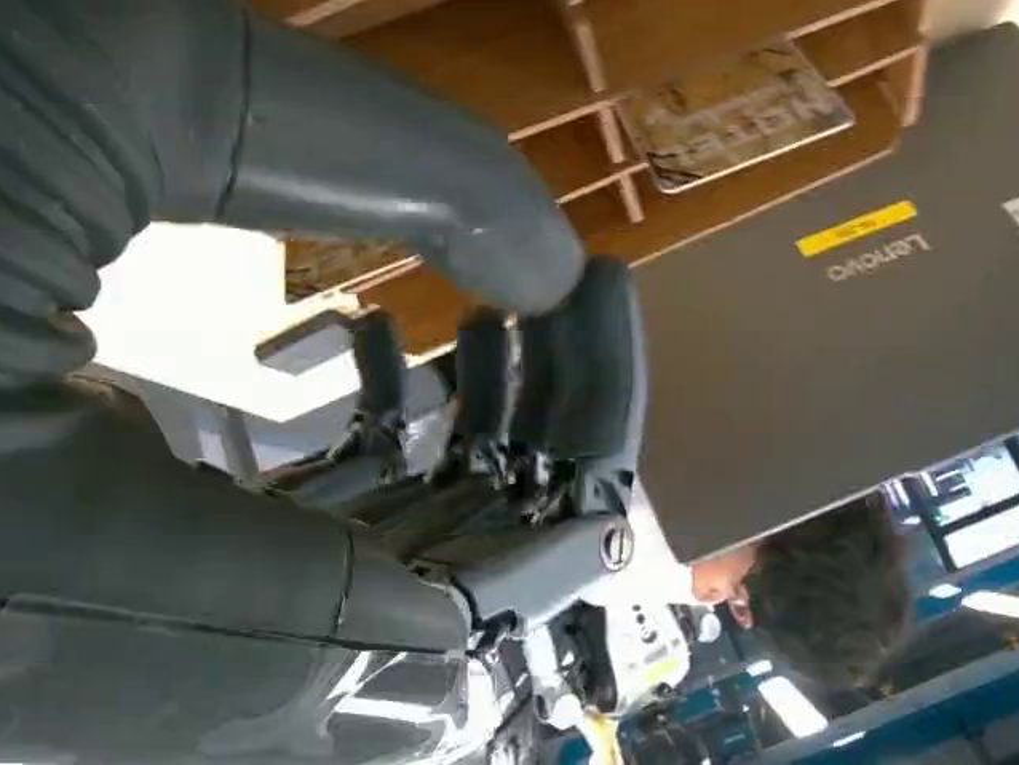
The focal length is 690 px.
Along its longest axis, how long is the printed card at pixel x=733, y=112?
5.6 cm
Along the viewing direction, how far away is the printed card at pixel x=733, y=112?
19.3 cm
